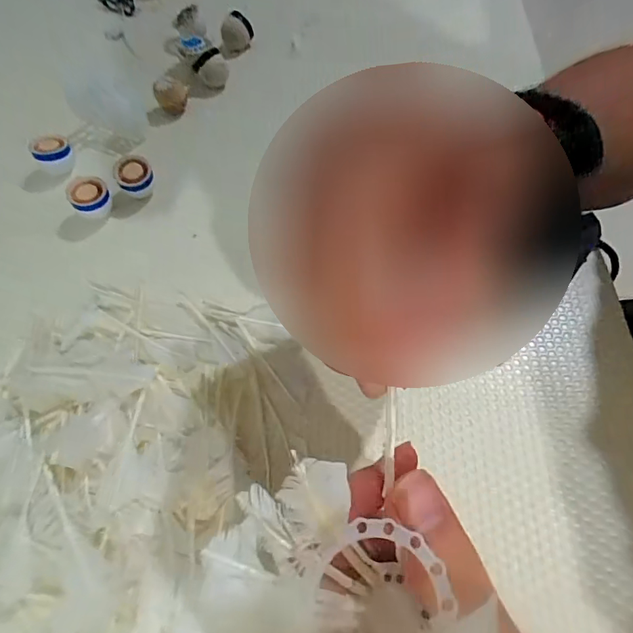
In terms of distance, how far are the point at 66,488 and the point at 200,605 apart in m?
0.090

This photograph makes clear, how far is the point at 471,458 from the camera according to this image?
24.4 centimetres

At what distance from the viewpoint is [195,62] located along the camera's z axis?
1.287ft

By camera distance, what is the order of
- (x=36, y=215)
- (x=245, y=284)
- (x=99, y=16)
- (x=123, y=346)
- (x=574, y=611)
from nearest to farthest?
(x=574, y=611) → (x=123, y=346) → (x=245, y=284) → (x=36, y=215) → (x=99, y=16)

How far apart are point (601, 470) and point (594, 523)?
1.08 inches

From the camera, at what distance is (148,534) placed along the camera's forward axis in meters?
0.218

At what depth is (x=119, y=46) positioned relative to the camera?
1.400ft

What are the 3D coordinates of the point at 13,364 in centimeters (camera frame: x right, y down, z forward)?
(-18.1, 2.8, 27.2)

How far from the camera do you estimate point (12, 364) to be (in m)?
0.273

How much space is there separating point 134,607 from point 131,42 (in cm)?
45.9

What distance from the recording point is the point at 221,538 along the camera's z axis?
0.716ft

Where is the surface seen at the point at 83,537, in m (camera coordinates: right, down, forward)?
(-0.110, 0.105, 0.216)

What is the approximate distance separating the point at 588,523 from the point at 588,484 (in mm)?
19

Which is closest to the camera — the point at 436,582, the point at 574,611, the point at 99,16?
the point at 436,582

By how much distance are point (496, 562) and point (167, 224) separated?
0.292 metres

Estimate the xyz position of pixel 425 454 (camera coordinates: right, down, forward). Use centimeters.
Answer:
(5.9, 7.5, 24.8)

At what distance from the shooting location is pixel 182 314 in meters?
0.293

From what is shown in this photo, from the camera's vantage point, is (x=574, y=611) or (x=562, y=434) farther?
(x=562, y=434)

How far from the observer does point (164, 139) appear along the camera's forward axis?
1.228ft

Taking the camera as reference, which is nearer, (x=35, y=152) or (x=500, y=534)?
(x=500, y=534)

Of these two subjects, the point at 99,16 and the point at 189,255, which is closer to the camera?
the point at 189,255

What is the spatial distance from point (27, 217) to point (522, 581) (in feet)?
1.271

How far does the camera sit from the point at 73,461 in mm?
237
